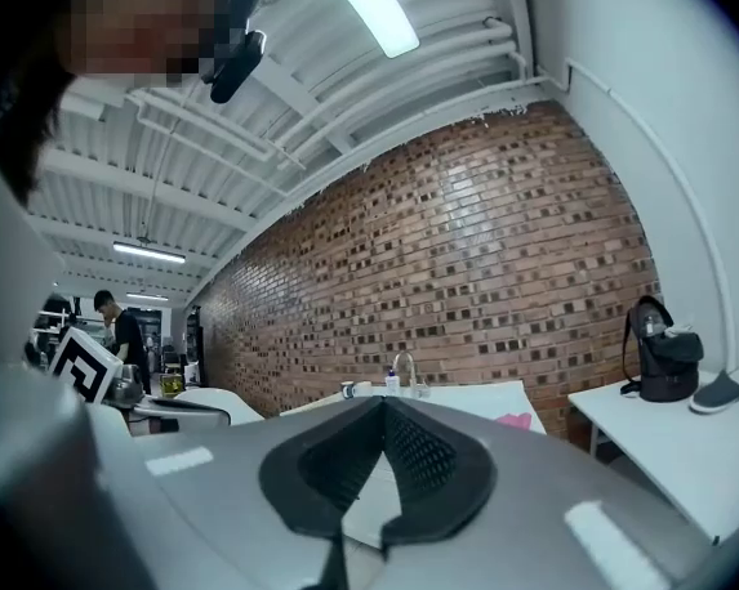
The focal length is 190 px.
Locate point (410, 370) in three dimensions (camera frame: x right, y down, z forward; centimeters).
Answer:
(22.5, 41.9, 101.3)

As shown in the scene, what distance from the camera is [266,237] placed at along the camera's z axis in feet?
6.853

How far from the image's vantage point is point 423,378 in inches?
37.98

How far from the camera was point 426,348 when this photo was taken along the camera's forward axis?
982mm

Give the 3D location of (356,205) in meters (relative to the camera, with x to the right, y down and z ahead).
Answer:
(-0.104, -0.677, 1.395)

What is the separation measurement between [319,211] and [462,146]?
4.052 ft

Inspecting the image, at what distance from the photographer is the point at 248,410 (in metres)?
1.462

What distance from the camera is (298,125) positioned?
1149 millimetres

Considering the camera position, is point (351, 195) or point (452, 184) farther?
point (351, 195)

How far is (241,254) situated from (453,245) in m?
2.671

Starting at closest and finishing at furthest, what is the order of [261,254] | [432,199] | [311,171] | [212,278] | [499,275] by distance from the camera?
[499,275], [432,199], [311,171], [261,254], [212,278]

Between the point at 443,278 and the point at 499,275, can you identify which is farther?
the point at 443,278

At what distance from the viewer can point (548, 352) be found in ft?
2.157

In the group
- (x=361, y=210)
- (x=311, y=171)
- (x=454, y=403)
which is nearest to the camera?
(x=454, y=403)

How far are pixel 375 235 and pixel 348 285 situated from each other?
15.11 inches

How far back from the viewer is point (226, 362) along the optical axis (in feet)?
7.668

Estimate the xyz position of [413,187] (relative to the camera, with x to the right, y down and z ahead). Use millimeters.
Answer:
(278, -710, 1158)

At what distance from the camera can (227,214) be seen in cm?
218.1

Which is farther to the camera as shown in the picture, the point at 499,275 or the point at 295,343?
the point at 295,343

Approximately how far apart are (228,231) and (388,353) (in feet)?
10.067

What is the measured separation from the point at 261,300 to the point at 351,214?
131.8 centimetres

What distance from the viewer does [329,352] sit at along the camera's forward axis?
4.376 ft

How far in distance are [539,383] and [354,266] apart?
1.262 meters
